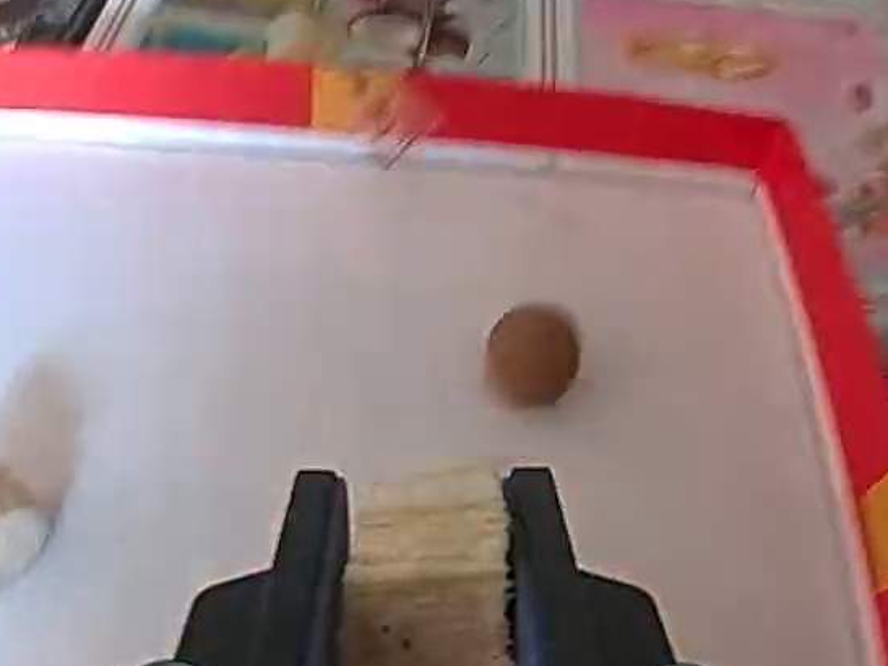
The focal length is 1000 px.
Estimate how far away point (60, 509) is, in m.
0.197
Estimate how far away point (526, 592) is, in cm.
9.5
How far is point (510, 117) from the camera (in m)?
0.268
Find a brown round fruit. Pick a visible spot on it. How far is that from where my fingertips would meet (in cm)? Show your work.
Where the fingertips would meet: at (411, 514), depth ≈ 13.1 cm
Brown round fruit: at (538, 337), depth ≈ 21.4 cm
Ahead = object depth - fingertip depth = 21.4 - 13.1 = 8.3 cm
Right of the fingertips ≈ 2.7 cm
Down from the fingertips ≈ -1.7 cm
Distance = √(ahead² + right² + down²) = √(8.3² + 2.7² + (-1.7)²) = 8.9 cm
